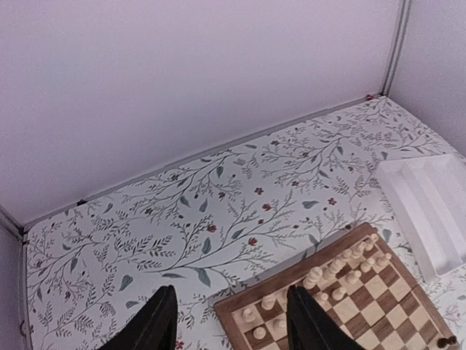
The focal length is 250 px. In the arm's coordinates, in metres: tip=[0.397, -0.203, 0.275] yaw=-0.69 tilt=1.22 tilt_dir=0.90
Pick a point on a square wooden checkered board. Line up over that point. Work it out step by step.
Square wooden checkered board: pixel (386, 311)
Going straight down, the gripper lands at: (238, 344)
Error right in the image ≈ 0.213 m
Error up in the image ≈ 0.018 m
Image right, in the arm's axes = (cos(yaw), sin(yaw)) = (cos(-0.69), sin(-0.69)) = (0.771, -0.637)
Image up, in the arm's axes = (-sin(yaw), cos(yaw)) = (0.637, 0.771)
Move = error right × image right + error up × image up = 0.213 × (0.771, -0.637) + 0.018 × (0.637, 0.771) = (0.176, -0.122) m
Target = tip + move = (0.397, -0.203) + (0.176, -0.122) = (0.573, -0.325) m
Length of the move = √(0.176² + (-0.122)²) = 0.214 m
Lined up already (within 0.02 m)? 0.214 ≥ 0.02, so no
